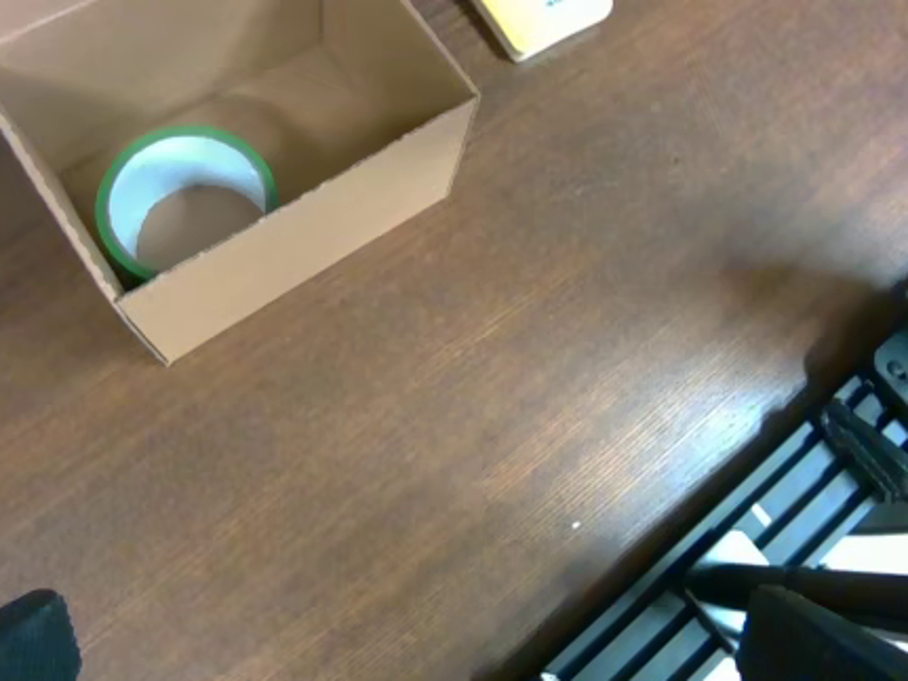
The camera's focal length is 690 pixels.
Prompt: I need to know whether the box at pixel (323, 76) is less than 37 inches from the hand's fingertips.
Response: yes

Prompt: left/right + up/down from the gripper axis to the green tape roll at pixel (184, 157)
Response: About 5.0 inches left and 0.7 inches up.

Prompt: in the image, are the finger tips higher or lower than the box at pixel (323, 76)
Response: In the image, the finger tips appear lower than the box at pixel (323, 76).

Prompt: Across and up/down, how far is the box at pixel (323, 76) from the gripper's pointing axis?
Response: It's 2.3 inches left and 2.2 inches up.

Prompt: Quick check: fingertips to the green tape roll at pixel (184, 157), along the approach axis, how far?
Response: 12.4 inches in the pointing direction.

